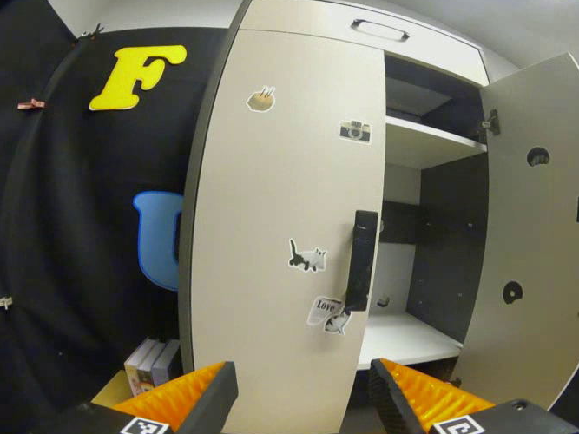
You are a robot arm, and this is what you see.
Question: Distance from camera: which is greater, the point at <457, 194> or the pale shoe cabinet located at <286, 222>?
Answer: The point at <457, 194>.

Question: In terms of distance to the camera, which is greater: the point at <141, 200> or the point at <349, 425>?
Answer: The point at <141, 200> lies farther out.

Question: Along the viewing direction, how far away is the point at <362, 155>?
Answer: 0.354 metres or so.

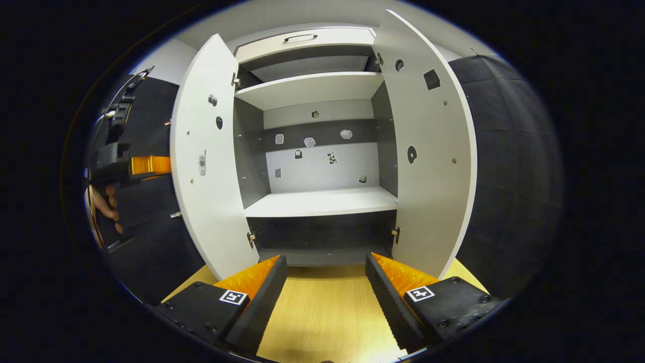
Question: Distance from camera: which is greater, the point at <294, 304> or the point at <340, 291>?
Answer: The point at <340, 291>.

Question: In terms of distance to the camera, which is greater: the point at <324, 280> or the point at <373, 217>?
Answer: The point at <373, 217> lies farther out.

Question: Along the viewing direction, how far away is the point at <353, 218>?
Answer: 0.576 metres or so.

